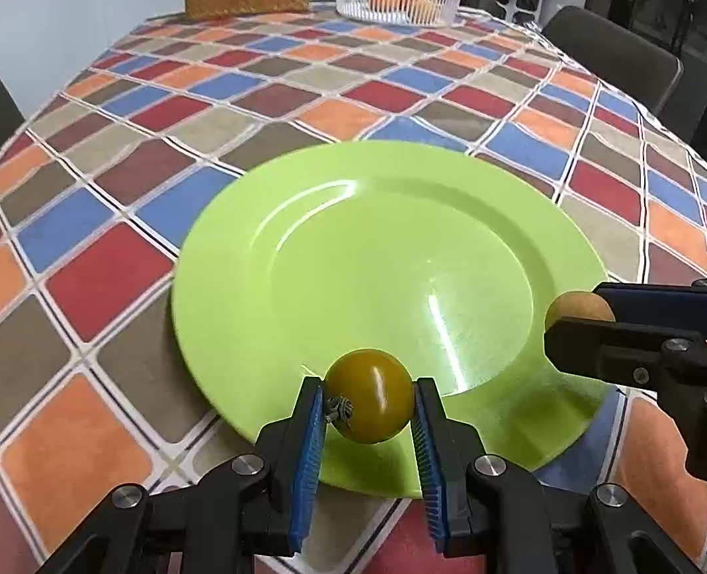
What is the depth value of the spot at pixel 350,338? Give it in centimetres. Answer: About 17.7 centimetres.
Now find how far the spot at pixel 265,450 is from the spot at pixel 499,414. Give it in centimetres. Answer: About 9.8 centimetres.
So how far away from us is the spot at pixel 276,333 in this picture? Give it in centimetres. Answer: About 17.3 centimetres.
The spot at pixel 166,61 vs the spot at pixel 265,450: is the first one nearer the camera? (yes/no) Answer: No.
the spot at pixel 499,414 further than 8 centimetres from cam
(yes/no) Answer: Yes.
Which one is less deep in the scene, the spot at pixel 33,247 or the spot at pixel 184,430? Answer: The spot at pixel 184,430.
